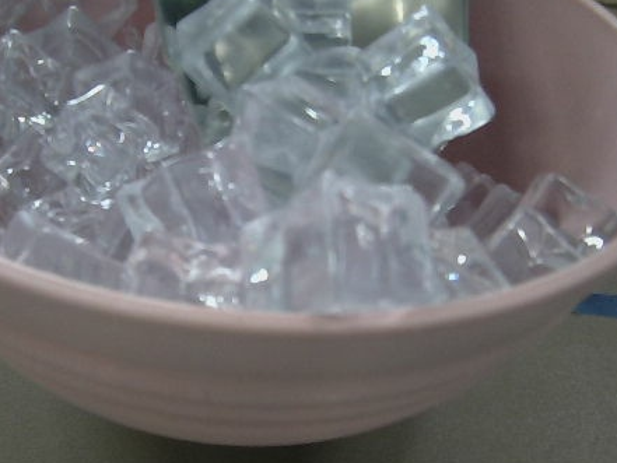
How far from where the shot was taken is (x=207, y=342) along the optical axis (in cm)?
10.0

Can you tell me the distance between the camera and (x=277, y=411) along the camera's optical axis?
119 millimetres

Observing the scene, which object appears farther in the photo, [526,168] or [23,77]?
[526,168]

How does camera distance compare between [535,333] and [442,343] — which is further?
[535,333]

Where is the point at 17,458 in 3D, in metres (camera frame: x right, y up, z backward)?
(-0.086, -0.067, -0.185)

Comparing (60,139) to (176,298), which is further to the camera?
(60,139)

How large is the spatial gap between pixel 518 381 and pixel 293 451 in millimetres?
83

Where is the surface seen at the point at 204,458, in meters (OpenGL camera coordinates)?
(-0.031, -0.069, -0.194)

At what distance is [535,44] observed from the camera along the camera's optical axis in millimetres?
210

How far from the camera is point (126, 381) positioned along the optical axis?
0.113 metres

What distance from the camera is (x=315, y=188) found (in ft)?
0.450

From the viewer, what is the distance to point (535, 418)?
220mm

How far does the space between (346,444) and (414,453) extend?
22 millimetres

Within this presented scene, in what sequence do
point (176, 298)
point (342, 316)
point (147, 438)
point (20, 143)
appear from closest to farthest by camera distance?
point (342, 316) → point (176, 298) → point (20, 143) → point (147, 438)

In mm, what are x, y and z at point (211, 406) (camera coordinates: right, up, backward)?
(-18, -32, -117)

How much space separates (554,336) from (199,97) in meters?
0.152

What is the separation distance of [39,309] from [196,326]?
26mm

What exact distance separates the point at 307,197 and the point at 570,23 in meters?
0.115

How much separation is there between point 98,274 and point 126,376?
3.2 centimetres

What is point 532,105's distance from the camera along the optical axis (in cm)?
21.2

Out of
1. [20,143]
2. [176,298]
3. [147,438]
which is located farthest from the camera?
[147,438]

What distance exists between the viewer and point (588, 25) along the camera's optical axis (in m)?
0.195

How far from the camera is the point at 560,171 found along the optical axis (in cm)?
20.0
